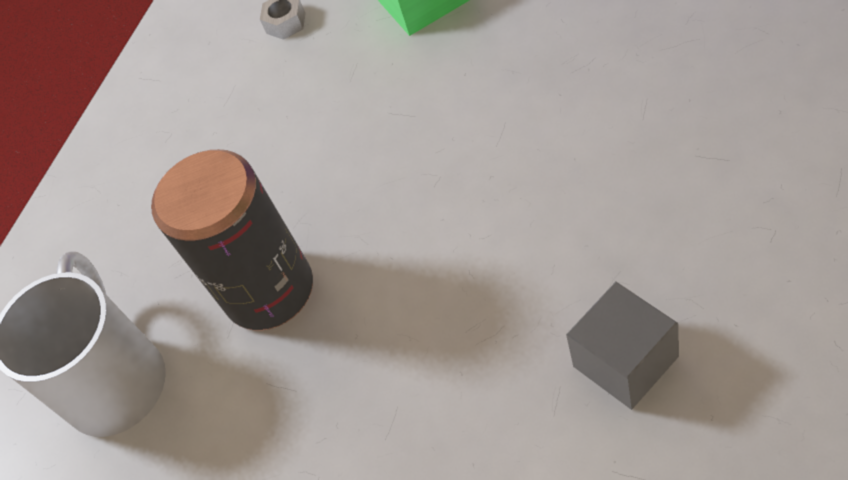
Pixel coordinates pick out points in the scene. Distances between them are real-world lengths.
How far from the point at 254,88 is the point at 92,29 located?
167.5 centimetres

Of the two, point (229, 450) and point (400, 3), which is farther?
point (400, 3)

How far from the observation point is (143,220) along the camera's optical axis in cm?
77.4

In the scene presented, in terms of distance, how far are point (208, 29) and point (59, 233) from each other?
0.711ft

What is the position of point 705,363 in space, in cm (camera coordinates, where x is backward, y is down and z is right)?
(-61.6, 7.4, 16.8)

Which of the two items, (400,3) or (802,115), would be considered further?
(400,3)

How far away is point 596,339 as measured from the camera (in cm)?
59.0

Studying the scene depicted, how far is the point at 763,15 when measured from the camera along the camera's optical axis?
0.751m

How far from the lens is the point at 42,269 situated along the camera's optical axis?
0.769 meters

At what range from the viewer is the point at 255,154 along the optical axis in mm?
786

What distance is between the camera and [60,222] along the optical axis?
0.791 meters

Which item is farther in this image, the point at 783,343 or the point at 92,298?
the point at 92,298

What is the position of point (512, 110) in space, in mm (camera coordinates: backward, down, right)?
(-754, -95, 65)

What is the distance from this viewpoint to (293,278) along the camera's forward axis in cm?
67.3

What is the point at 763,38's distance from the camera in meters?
0.740

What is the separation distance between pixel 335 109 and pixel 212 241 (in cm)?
22.2

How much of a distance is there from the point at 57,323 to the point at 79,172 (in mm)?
176
